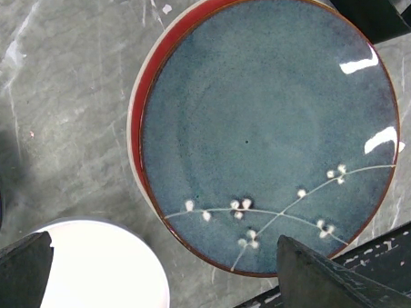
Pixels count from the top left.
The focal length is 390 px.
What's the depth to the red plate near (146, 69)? about 11.0 inches
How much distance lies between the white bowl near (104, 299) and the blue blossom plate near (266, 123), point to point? about 7.3 inches
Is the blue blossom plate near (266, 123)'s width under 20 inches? yes
